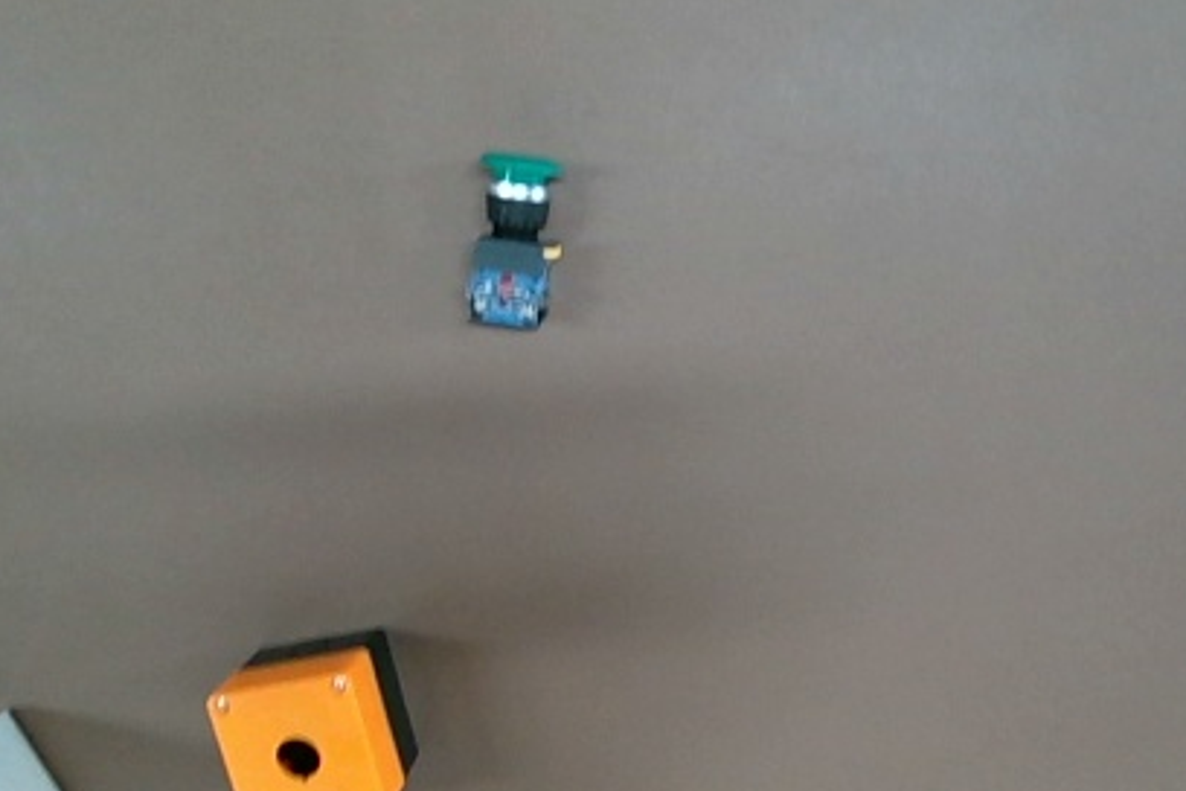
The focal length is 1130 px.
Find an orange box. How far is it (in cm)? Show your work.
Location: (315, 734)
Edge pixels: (226, 759), (404, 714)
Size in the image = √((404 - 226)² + (759 - 714)²) = 184 px
Physical size ≈ 8.7 cm
Depth = focal length × physical size / size in the image = 1130 × 8.7 / 184 = 53.4 cm
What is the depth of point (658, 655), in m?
0.597
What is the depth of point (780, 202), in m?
0.541
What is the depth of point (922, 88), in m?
0.528
